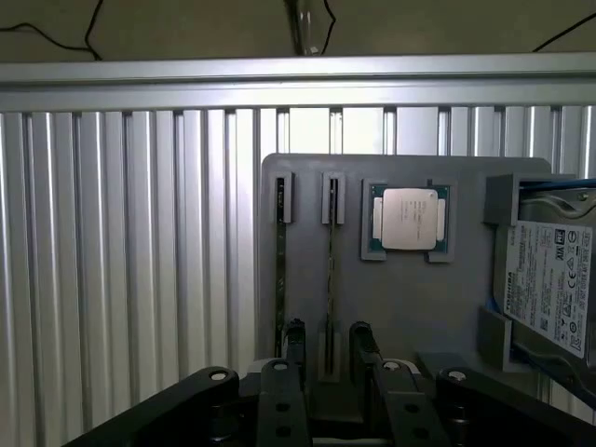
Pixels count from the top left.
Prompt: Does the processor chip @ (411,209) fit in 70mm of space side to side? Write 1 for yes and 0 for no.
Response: 1

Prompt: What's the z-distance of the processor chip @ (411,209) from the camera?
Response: 25cm

